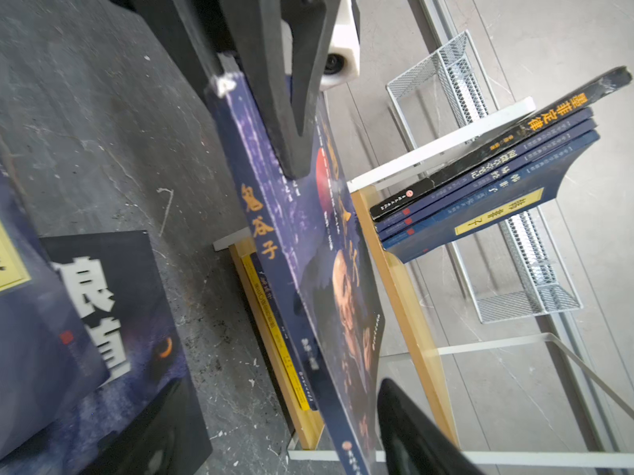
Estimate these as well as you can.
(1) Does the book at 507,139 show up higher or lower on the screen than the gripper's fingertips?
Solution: higher
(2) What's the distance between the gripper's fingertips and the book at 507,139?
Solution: 27.2 centimeters
